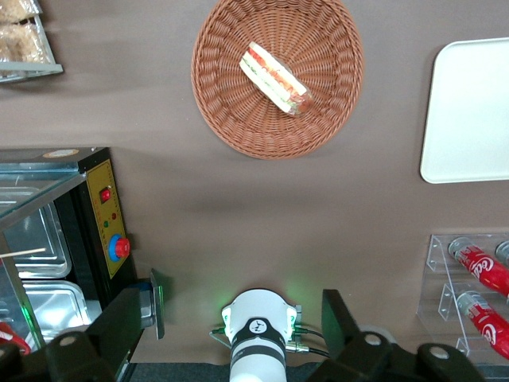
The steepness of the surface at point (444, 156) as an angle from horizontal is 1°.
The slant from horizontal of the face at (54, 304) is 1°.
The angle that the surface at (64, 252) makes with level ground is 21°.
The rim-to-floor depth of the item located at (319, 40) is 1.9 inches.
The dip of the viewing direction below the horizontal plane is 68°.
